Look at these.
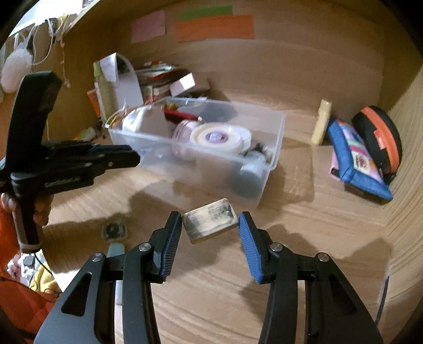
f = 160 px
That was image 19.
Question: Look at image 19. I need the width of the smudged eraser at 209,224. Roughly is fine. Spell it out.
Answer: one inch

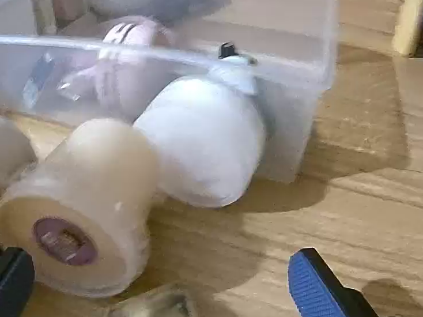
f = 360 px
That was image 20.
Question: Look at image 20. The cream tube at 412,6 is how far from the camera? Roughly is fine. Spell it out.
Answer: ten inches

